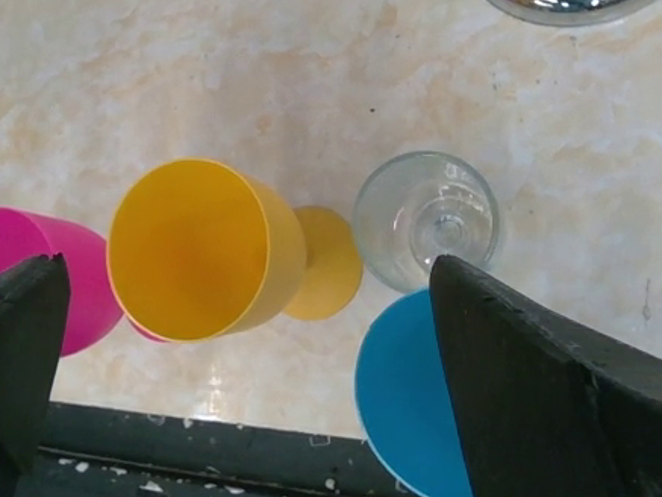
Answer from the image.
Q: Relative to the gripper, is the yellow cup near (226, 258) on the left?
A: Yes.
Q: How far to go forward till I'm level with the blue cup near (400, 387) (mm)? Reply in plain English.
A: 22 mm in the pointing direction.
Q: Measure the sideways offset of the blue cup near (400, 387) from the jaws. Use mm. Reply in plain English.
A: Maybe 58 mm to the right.
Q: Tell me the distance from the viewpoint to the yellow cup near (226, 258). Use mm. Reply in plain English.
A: That's 331 mm.
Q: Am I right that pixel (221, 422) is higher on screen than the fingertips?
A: No.
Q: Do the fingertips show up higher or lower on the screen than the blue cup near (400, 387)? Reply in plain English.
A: The fingertips are higher in the image.
